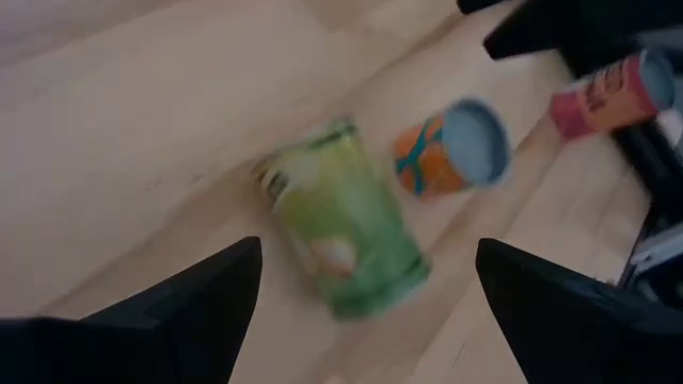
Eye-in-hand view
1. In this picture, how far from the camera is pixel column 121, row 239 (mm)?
186 mm or so.
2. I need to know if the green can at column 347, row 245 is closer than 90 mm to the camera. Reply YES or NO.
NO.
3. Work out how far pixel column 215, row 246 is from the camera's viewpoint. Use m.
About 0.206 m from the camera.
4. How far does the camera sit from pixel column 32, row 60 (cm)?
The depth is 18.2 cm.
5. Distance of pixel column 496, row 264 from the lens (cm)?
Depth: 9.5 cm.
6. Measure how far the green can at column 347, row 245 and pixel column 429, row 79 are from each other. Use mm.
It's about 203 mm.
